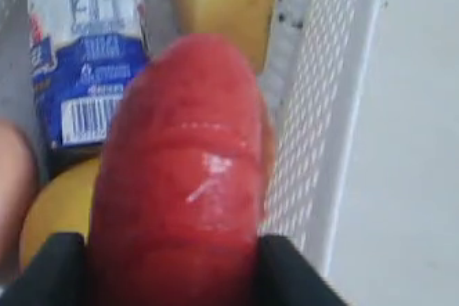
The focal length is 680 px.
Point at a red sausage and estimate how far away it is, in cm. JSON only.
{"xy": [187, 153], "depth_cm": 10.0}
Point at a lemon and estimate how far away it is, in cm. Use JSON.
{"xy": [61, 208], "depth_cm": 22.0}
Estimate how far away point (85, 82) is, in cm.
24.0
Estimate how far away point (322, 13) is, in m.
0.281
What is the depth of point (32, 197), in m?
0.242
